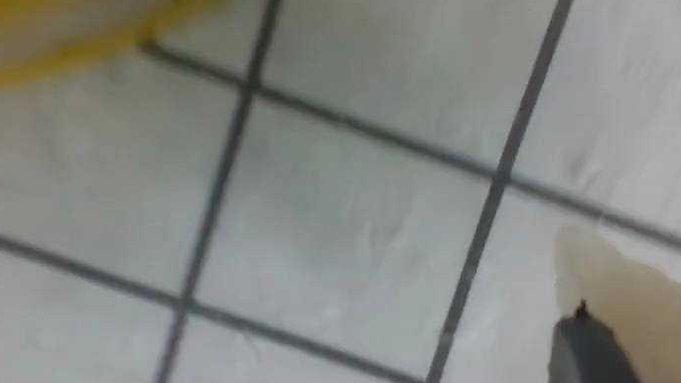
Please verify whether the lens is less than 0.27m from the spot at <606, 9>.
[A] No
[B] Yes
B
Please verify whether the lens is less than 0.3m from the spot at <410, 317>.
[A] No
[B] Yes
B
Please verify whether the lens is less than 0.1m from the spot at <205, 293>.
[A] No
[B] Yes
A
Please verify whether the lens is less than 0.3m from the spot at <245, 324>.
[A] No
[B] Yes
B
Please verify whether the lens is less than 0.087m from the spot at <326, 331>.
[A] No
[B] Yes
A
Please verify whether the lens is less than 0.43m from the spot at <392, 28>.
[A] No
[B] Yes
B
